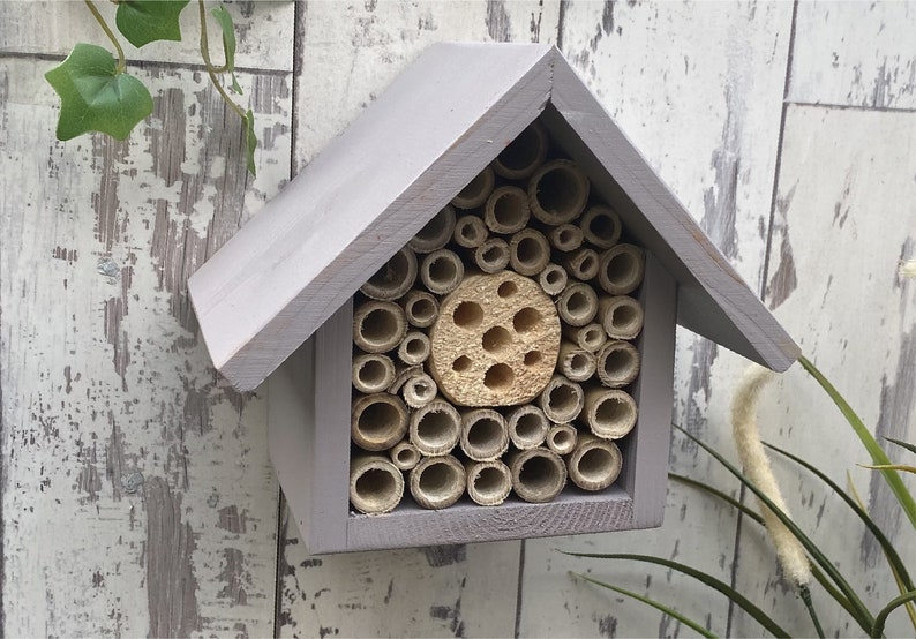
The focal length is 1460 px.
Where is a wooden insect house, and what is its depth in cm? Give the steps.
Pixel: (471, 312)
Opposite edges: (272, 427), (674, 201)
Apparent span = √((674 - 272)² + (427 - 201)²) = 461 px
Real span ≈ 14.8 cm
Depth = focal length · real span / apparent span = 1460 · 14.8 / 461 = 46.9 cm
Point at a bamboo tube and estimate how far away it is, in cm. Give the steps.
Pixel: (557, 192)
Opposite edges: (546, 223), (570, 160)
Apparent span = √((570 - 546)² + (223 - 160)²) = 67 px
Real span ≈ 2.2 cm
Depth = focal length · real span / apparent span = 1460 · 2.2 / 67 = 47.9 cm
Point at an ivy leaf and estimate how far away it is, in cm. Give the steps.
Pixel: (97, 95)
Opposite edges: (54, 67), (139, 121)
Apparent span = √((139 - 54)² + (121 - 67)²) = 101 px
Real span ≈ 3.4 cm
Depth = focal length · real span / apparent span = 1460 · 3.4 / 101 = 49.1 cm
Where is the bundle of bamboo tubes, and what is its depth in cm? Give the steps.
Pixel: (498, 344)
Opposite edges: (426, 506), (578, 167)
Apparent span = √((578 - 426)² + (506 - 167)²) = 372 px
Real span ≈ 12.1 cm
Depth = focal length · real span / apparent span = 1460 · 12.1 / 372 = 47.5 cm
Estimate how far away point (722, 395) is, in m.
0.604
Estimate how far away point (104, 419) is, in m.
0.545
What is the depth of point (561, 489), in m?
0.485
